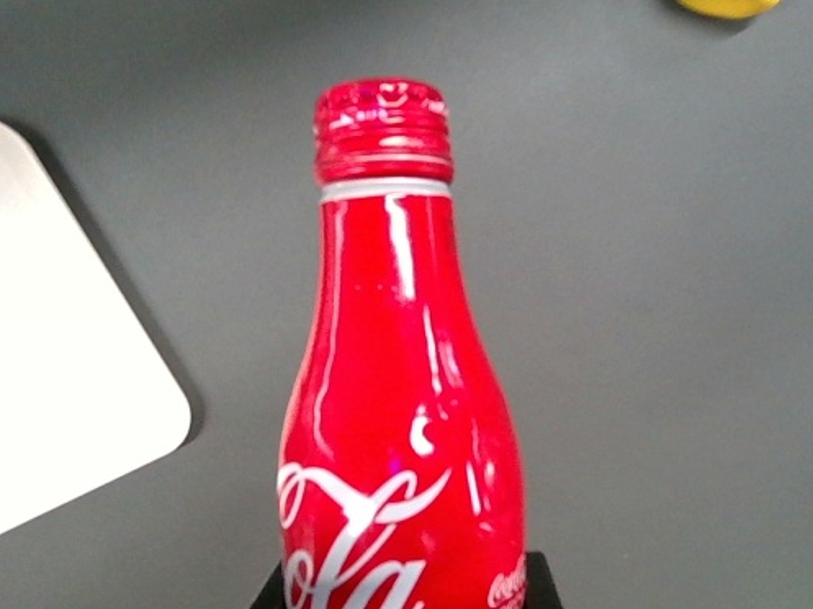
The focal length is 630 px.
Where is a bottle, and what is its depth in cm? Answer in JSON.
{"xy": [399, 470], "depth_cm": 10.9}
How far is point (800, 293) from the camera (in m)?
0.532
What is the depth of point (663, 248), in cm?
50.8
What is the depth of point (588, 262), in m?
0.503
